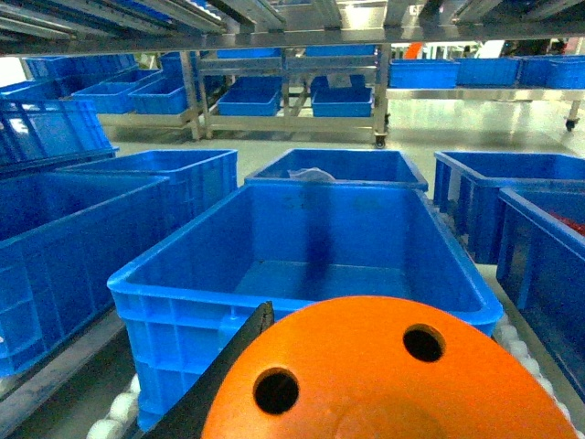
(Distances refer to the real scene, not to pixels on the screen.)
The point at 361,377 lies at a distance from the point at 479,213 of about 72.0 cm.
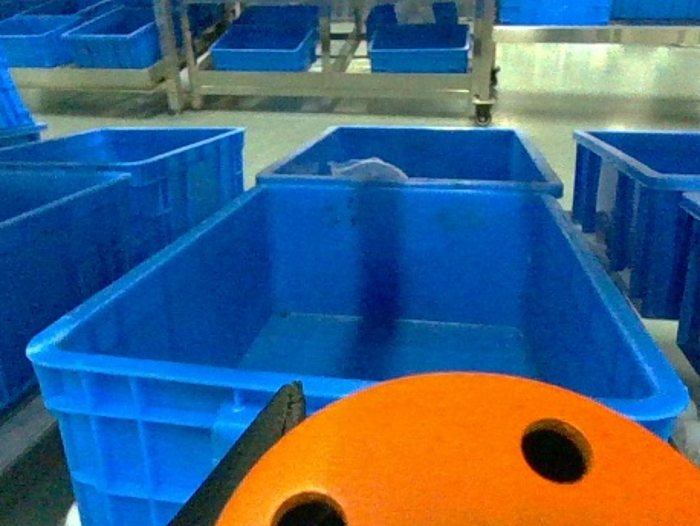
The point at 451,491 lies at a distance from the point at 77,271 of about 66.2 cm.
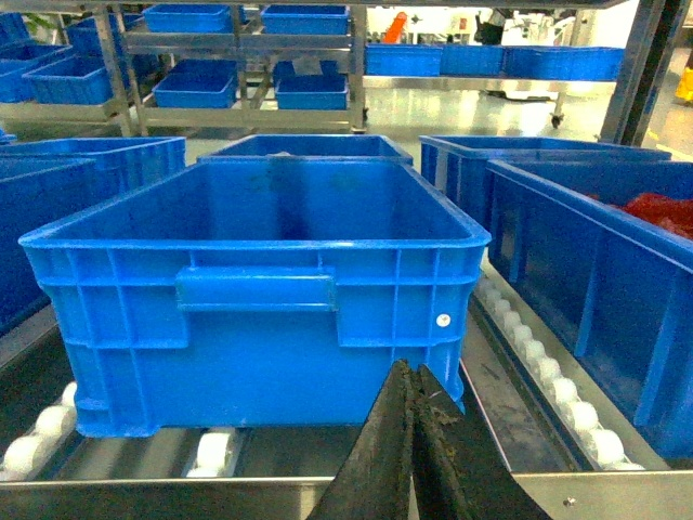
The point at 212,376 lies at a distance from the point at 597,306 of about 35.8 cm.
